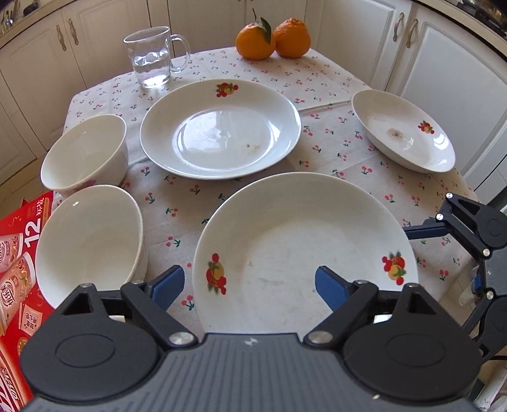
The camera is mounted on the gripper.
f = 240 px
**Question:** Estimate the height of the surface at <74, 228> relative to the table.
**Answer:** It's 3.4 cm up.

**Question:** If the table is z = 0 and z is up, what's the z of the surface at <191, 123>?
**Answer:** Its height is 0.0 cm.

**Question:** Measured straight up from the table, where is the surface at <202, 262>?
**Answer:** Its height is 2.8 cm.

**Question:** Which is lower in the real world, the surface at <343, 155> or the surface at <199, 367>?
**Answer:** It's the surface at <343, 155>.

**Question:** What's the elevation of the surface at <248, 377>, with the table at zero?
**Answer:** Its height is 13.4 cm.

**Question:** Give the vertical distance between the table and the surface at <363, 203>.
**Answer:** Its height is 2.9 cm.

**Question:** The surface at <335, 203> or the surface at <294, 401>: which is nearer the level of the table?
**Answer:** The surface at <335, 203> is lower.

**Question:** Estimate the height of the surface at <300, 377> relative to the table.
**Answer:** Its height is 13.4 cm.

